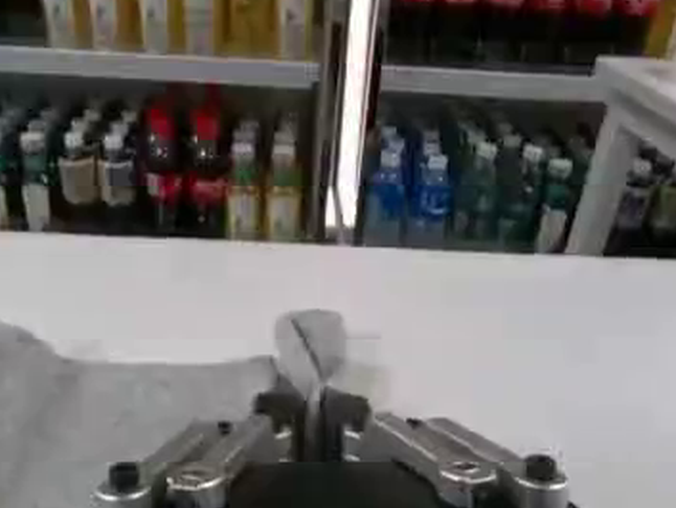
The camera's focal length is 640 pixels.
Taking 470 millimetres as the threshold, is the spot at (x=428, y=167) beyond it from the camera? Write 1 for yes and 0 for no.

1

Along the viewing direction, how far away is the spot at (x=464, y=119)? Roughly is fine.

1098 millimetres

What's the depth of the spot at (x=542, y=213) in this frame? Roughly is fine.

1080 millimetres

